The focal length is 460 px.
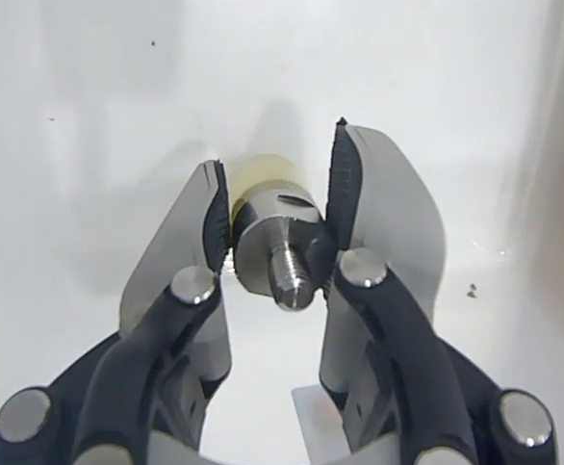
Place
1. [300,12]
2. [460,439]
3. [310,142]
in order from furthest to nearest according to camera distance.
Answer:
[310,142]
[300,12]
[460,439]

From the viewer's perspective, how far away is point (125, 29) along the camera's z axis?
0.416ft

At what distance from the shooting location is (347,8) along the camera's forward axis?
13.5 centimetres

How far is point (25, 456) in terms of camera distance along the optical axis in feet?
0.229

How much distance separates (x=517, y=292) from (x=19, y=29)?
0.659 feet

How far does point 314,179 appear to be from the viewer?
162 mm

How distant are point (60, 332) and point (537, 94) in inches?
7.50

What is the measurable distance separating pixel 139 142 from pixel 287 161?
0.157ft

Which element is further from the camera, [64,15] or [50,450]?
[64,15]

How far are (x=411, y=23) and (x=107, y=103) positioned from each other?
99 mm

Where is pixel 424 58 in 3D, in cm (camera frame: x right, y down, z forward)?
(4.6, -5.8, 14.6)

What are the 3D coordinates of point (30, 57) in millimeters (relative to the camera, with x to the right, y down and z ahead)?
(-72, -49, 125)

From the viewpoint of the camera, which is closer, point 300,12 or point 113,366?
point 113,366

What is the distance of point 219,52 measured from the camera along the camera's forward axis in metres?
0.135

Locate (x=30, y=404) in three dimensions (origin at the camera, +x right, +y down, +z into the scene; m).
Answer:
(-0.039, 0.027, 0.075)

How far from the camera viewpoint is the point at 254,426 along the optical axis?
21.2 centimetres

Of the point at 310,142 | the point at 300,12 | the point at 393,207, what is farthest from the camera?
the point at 310,142

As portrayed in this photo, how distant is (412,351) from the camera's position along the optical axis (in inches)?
3.07

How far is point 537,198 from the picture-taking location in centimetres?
17.2

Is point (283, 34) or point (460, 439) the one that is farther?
point (283, 34)

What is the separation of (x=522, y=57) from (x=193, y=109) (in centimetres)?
11.5

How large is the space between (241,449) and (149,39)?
176 mm

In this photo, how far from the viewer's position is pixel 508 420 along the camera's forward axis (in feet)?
0.236
